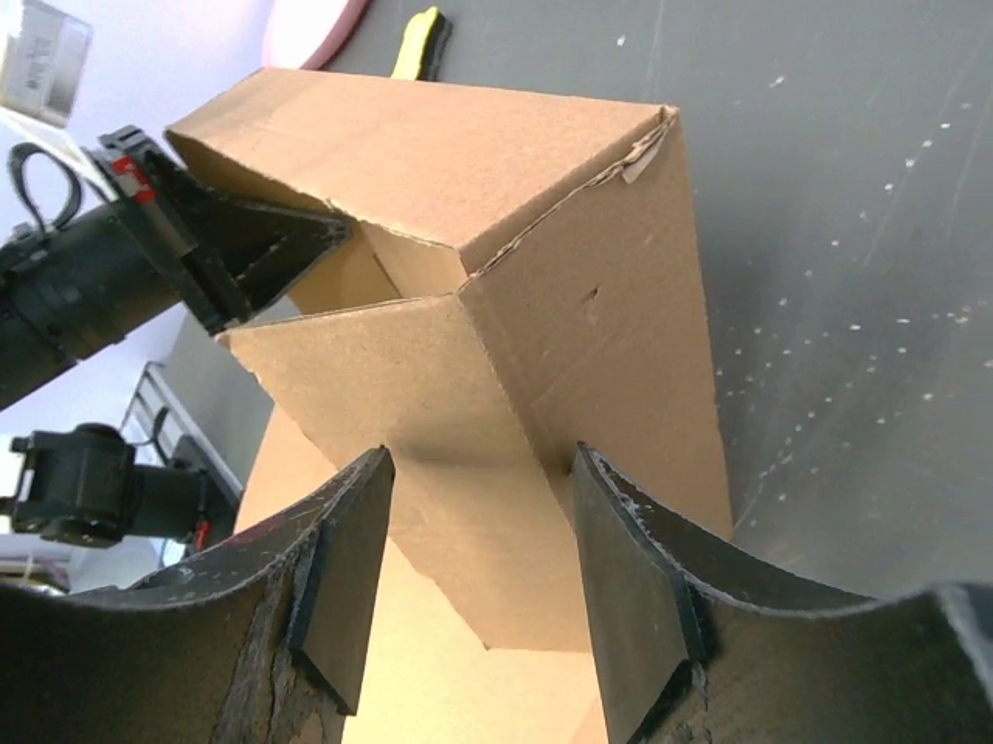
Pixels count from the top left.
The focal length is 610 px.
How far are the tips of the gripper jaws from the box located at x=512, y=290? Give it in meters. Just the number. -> 0.046
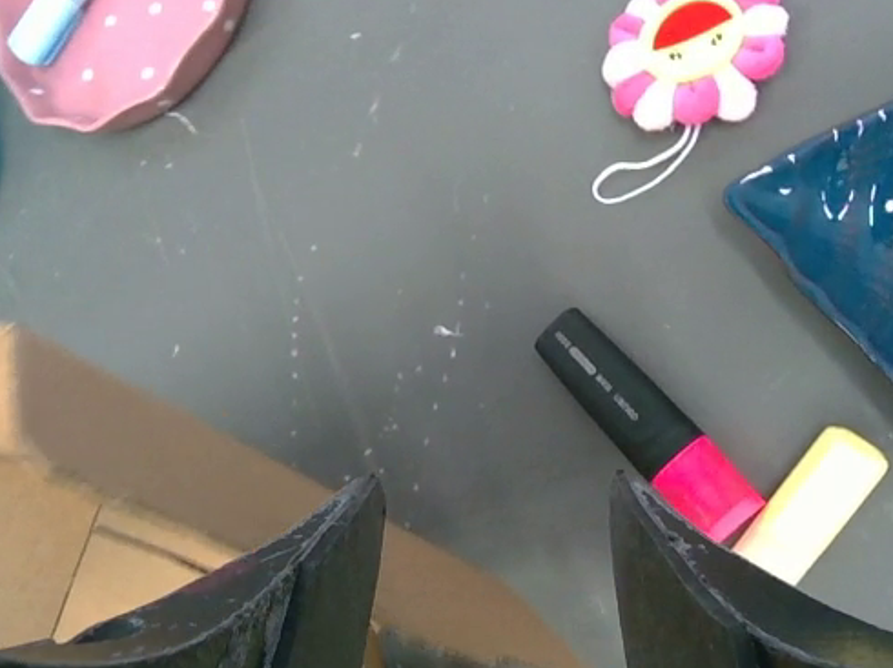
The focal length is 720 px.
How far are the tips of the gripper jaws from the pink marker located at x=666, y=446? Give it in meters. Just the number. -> 0.125
